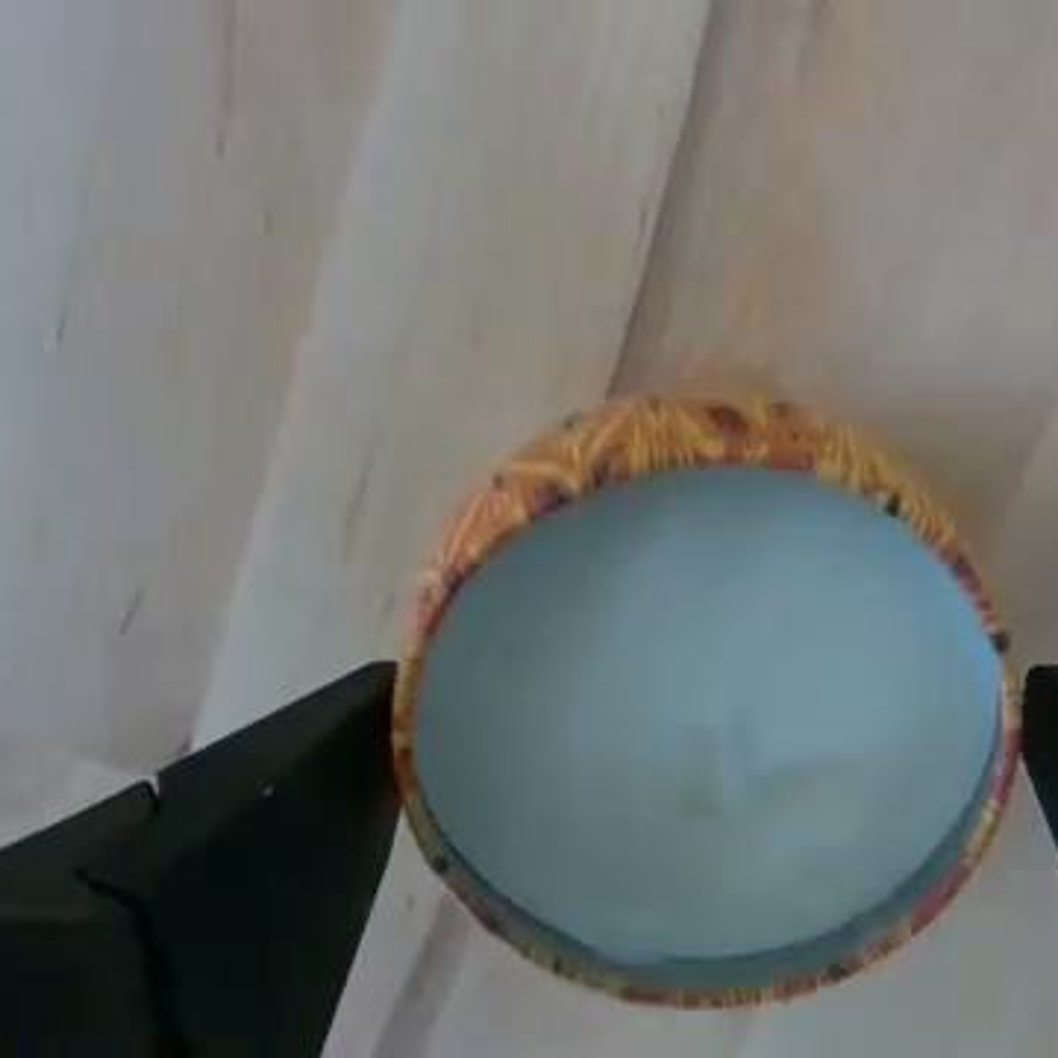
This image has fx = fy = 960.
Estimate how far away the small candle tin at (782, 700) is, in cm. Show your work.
True size: about 6.1 cm
Opposite edges: (395, 700), (1021, 700)
Size in the image = 1021 - 395 = 626 px
Depth = focal length * true size / size in the image = 960 * 6.1 / 626 = 9.4 cm
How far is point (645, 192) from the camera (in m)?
0.121
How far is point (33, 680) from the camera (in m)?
0.138
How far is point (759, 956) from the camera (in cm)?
9.6
